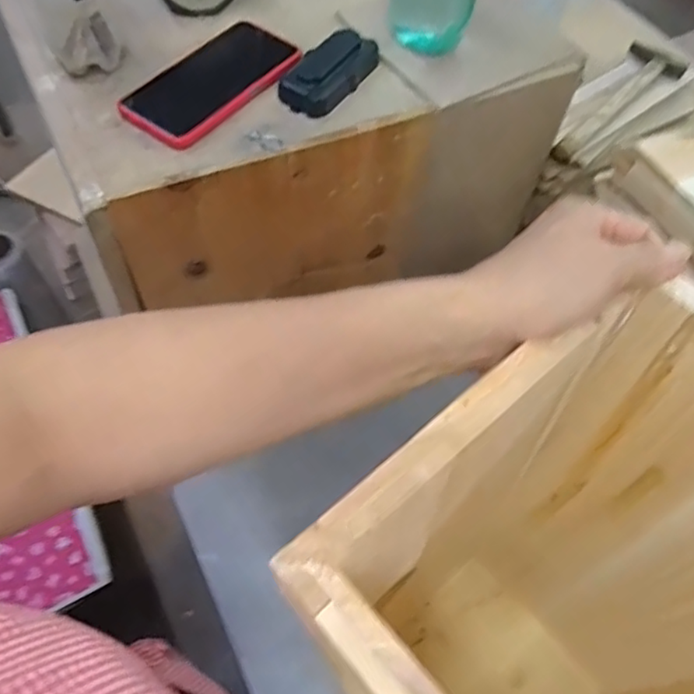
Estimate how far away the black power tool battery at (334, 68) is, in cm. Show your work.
Endpoints: (293, 111), (366, 38)
Real span ≈ 9.2 cm
Span in pixels = √((366 - 293)² + (111 - 38)²) = 103 px
Focal length ≈ 620 px
Depth = focal length × real span / span in pixels = 620 × 9.2 / 103 = 55.4 cm
